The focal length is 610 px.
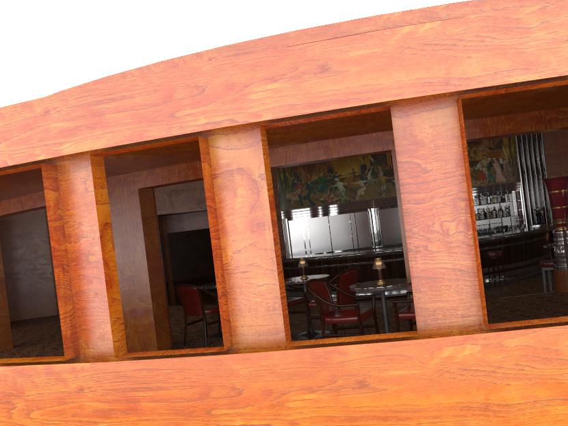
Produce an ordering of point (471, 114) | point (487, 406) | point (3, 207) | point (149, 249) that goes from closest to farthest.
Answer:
point (487, 406)
point (471, 114)
point (149, 249)
point (3, 207)

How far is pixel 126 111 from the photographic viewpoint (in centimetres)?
413

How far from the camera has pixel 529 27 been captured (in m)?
3.59

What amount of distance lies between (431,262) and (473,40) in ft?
4.54

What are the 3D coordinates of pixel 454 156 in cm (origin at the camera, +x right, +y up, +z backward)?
(108, 36, -385)

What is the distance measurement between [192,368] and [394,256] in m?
9.34

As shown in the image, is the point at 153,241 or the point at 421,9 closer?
the point at 421,9

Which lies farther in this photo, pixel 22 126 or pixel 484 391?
pixel 22 126

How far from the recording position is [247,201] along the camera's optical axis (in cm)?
413

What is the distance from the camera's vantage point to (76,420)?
14.1 feet

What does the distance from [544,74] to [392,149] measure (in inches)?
110

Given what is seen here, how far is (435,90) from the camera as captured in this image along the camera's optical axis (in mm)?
3664

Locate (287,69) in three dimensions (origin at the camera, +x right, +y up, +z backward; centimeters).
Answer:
(2, 90, -384)

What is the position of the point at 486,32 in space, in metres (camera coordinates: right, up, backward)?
(1.21, 1.08, -3.63)

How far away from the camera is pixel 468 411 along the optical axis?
11.9 feet

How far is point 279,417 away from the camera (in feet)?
12.6

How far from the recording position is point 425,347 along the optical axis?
3.66 metres

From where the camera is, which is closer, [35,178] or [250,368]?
[250,368]

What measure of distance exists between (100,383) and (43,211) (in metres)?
11.0

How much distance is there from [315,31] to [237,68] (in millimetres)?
2954

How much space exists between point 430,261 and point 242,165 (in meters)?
1.40

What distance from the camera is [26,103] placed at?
440cm

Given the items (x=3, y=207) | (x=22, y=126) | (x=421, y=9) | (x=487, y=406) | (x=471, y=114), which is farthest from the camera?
(x=3, y=207)
